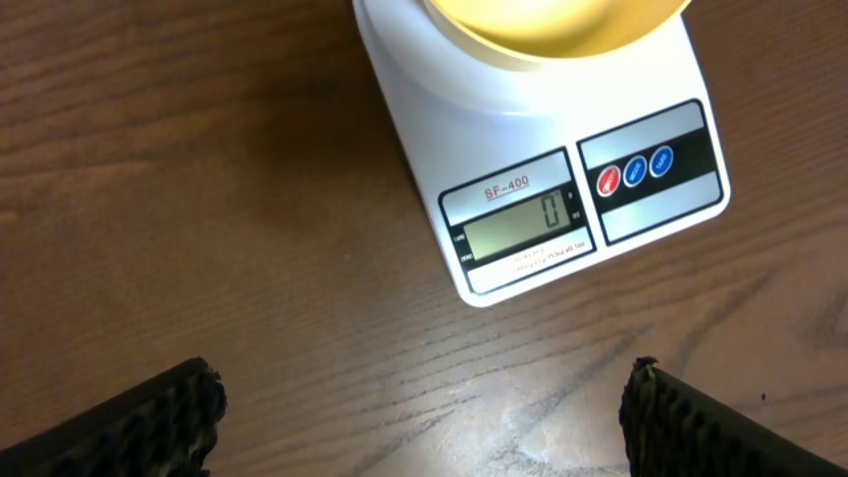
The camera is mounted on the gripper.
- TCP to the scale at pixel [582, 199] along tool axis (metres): 0.13
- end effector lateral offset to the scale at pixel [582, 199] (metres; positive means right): 0.08
